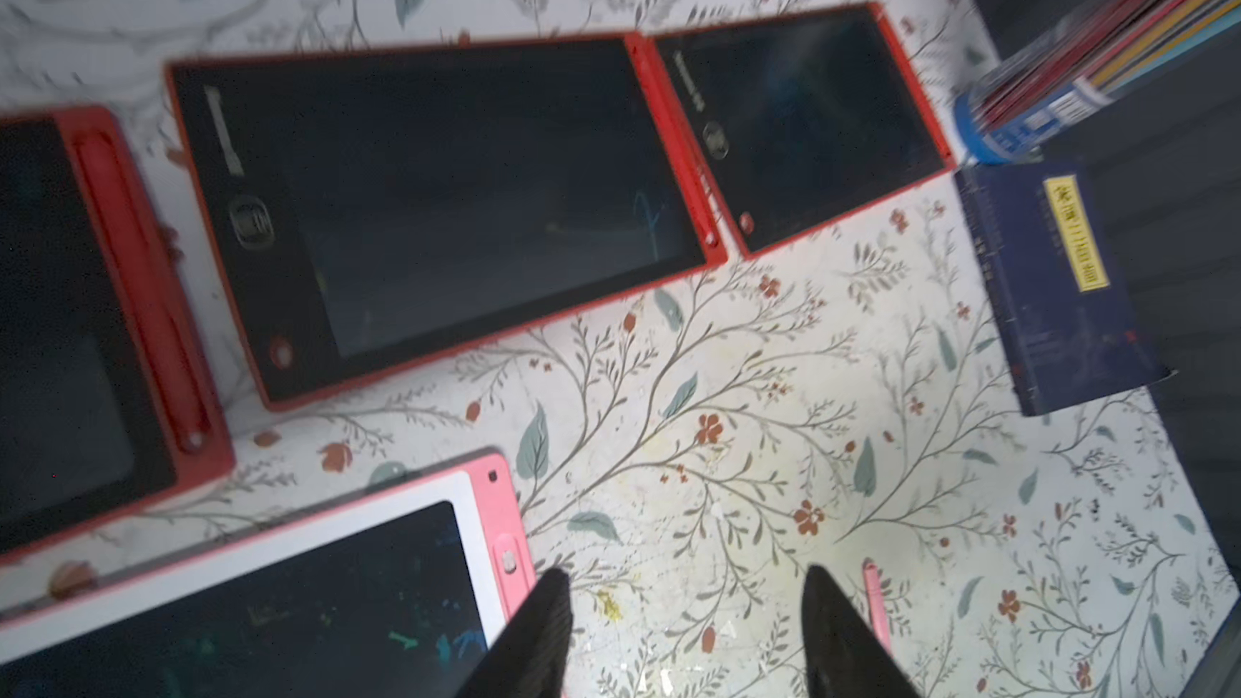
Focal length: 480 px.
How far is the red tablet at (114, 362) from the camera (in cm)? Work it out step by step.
Real size ≈ 13.5 cm
Edges: (114, 121), (114, 515)
Size in the image = 515 − 121 = 394 px
Depth = focal length × real size ÷ size in the image = 480 × 13.5 ÷ 394 = 16.4 cm
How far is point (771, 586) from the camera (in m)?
0.250
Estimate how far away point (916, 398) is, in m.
0.314
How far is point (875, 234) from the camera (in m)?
0.331
